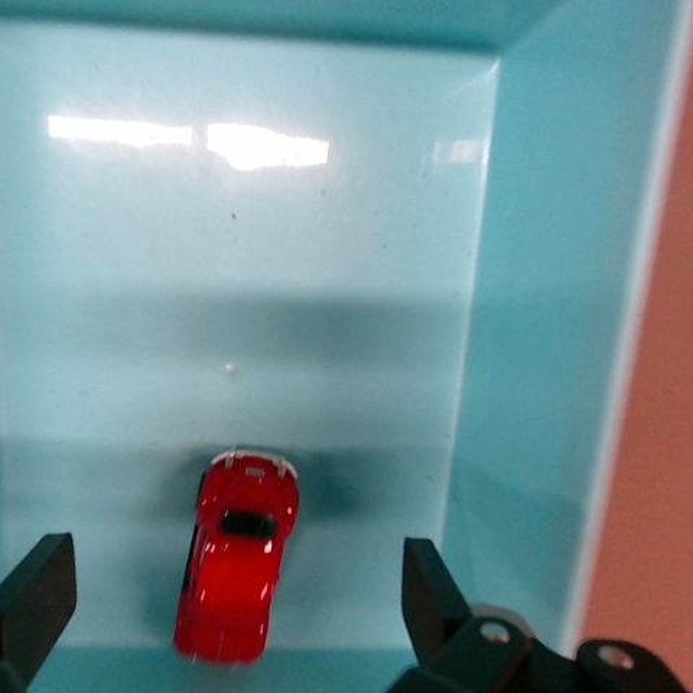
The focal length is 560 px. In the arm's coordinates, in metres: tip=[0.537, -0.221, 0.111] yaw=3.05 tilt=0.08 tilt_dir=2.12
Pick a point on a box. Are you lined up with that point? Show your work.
Box: at (134, 238)
Where the gripper would land: (244, 431)
Gap right in the image ≈ -0.048 m
Gap up in the image ≈ 0.092 m
Image right, in the arm's axes = (cos(yaw), sin(yaw)) = (cos(3.05), sin(3.05)) = (-0.996, 0.091)
Image up, in the arm's axes = (-sin(yaw), cos(yaw)) = (-0.091, -0.996)
Move = gap right × image right + gap up × image up = -0.048 × (-0.996, 0.091) + 0.092 × (-0.091, -0.996) = (0.039, -0.096) m
Target = tip + move = (0.537, -0.221) + (0.039, -0.096) = (0.576, -0.317) m
Distance to move = √(0.039² + (-0.096)²) = 0.104 m
Lined up (within 0.02 m)? 0.104 ≥ 0.02, so no
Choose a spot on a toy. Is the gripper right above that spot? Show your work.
Toy: at (246, 497)
Where the gripper would land: (244, 431)
Gap right in the image ≈ 0.000 m
Gap up in the image ≈ -0.016 m
Image right, in the arm's axes = (cos(yaw), sin(yaw)) = (cos(3.05), sin(3.05)) = (-0.996, 0.091)
Image up, in the arm's axes = (-sin(yaw), cos(yaw)) = (-0.091, -0.996)
Move = gap right × image right + gap up × image up = 0.000 × (-0.996, 0.091) + (-0.016) × (-0.091, -0.996) = (0.001, 0.016) m
Target = tip + move = (0.537, -0.221) + (0.001, 0.016) = (0.538, -0.205) m
Distance to move = √(0.001² + 0.016²) = 0.016 m
Lined up (within 0.02 m)? 0.016 < 0.02, so yes
